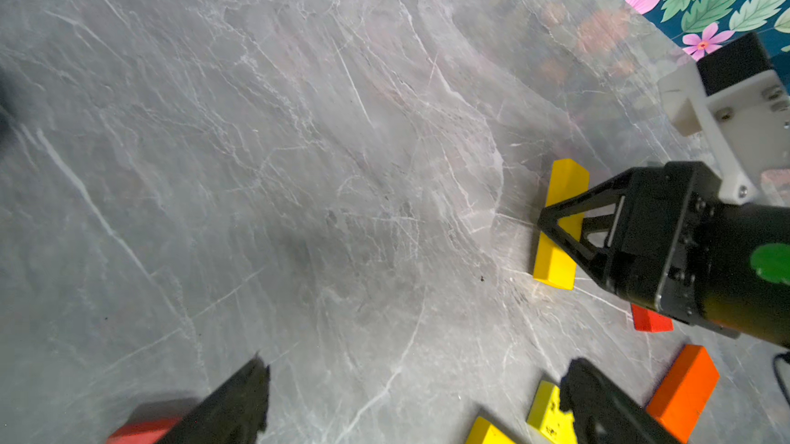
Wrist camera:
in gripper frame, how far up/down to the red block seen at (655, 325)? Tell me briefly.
Go 0.114 m down.

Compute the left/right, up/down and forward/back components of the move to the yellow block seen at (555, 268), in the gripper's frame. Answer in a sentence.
Go 0.095 m to the right, 0.053 m down and 0.115 m forward.

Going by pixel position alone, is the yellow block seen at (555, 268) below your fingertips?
No.

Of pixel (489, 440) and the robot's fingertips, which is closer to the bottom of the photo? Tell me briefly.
Pixel (489, 440) is nearer the bottom of the photo than the robot's fingertips.

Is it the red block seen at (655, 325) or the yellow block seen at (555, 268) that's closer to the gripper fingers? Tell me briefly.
Go with the yellow block.

